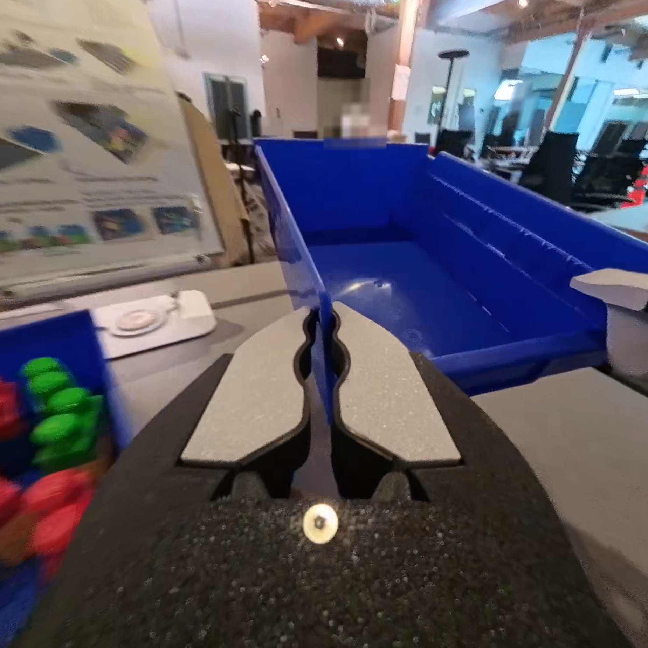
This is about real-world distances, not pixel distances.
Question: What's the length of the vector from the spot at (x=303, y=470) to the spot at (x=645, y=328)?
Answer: 274 mm

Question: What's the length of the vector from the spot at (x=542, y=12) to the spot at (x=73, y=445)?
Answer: 8233 mm

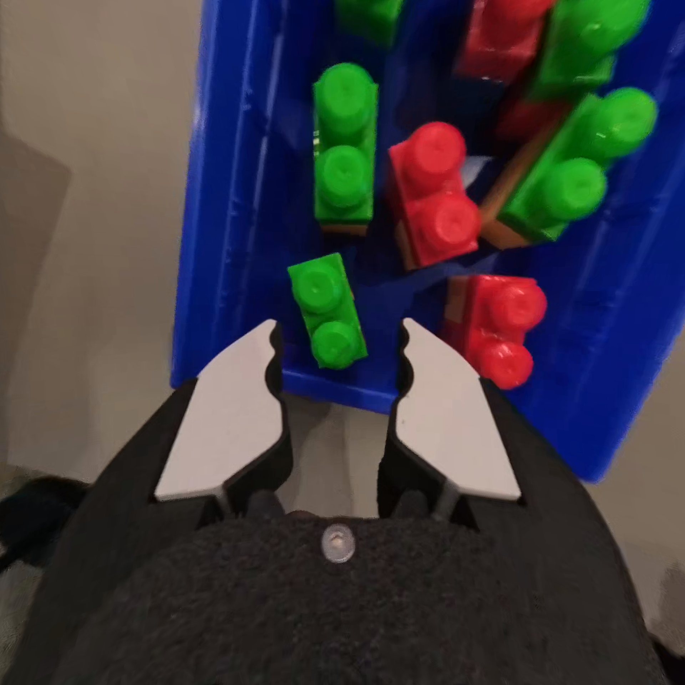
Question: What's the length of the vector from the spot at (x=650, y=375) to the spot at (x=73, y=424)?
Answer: 403 mm

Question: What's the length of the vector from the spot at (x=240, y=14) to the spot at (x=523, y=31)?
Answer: 124 mm

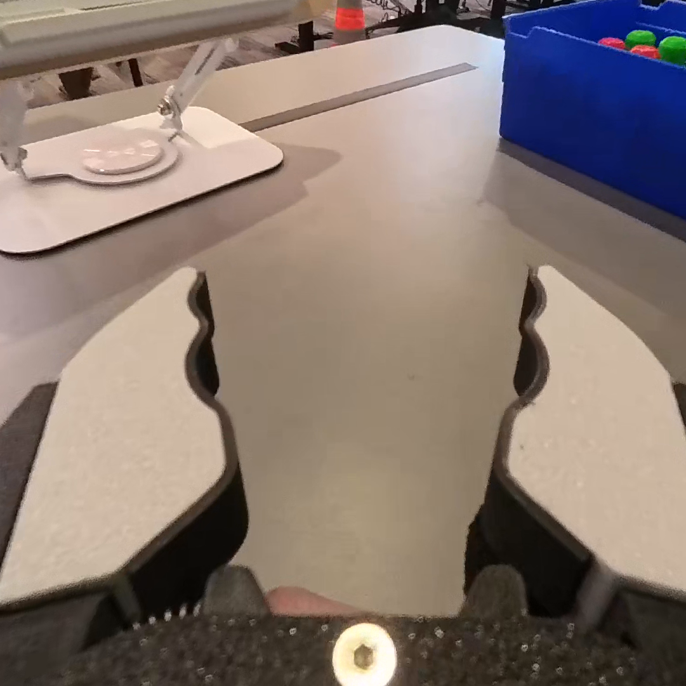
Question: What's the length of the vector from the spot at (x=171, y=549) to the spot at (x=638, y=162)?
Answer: 426 mm

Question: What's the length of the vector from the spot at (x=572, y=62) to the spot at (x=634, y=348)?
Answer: 374 mm

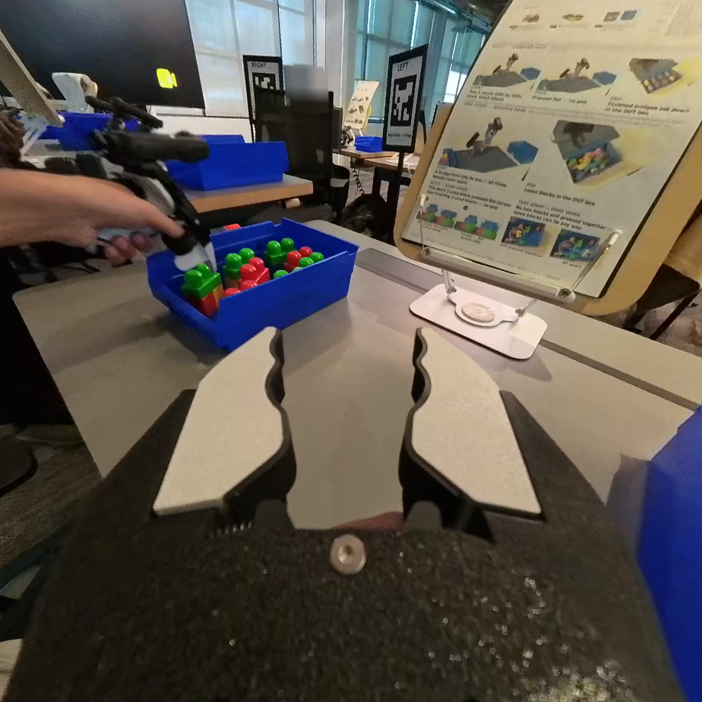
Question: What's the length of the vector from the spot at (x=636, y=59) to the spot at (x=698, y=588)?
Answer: 546 mm

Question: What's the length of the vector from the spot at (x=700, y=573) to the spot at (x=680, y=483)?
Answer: 99 mm

